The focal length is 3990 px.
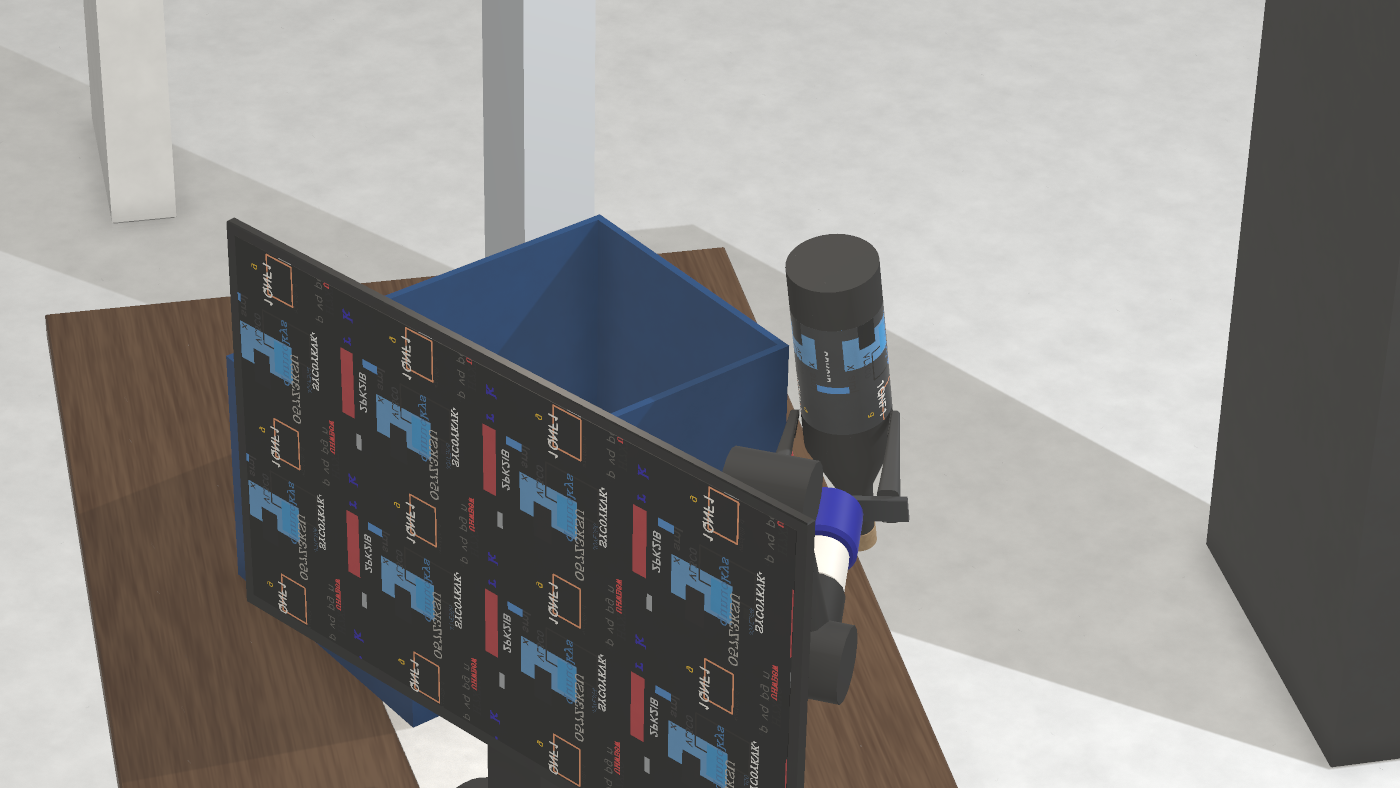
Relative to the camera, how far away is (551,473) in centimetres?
278.4

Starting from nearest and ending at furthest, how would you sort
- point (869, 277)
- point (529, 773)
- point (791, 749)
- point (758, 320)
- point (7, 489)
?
point (791, 749) < point (529, 773) < point (869, 277) < point (7, 489) < point (758, 320)

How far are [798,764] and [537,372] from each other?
82.5cm

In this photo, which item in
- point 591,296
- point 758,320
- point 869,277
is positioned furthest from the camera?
point 758,320

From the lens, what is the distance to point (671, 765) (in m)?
2.829

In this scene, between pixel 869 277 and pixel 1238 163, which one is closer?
pixel 869 277

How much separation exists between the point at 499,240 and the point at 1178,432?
0.908 metres

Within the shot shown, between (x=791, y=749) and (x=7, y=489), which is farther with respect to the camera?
(x=7, y=489)

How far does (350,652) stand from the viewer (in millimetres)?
3049

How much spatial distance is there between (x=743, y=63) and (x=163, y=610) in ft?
8.977

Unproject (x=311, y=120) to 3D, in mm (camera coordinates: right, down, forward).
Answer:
(-561, -395, 5769)

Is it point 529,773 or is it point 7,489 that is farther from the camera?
point 7,489

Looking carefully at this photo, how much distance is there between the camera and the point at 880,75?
19.398ft

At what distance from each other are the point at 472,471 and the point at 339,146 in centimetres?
291.2

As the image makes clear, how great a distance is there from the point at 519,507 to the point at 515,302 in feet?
2.037

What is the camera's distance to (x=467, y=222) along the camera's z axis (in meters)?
5.539

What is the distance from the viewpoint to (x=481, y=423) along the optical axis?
9.239ft

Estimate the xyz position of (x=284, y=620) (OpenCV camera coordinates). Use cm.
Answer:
(-32.2, 17.5, 309.3)

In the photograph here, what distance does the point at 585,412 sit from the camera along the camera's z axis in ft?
8.961

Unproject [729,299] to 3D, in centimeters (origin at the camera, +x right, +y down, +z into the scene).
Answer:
(2.8, -8.9, 375.6)

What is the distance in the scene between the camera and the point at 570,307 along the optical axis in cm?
347.1

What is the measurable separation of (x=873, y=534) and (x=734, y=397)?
0.667ft

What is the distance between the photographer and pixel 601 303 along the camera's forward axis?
3.485 metres
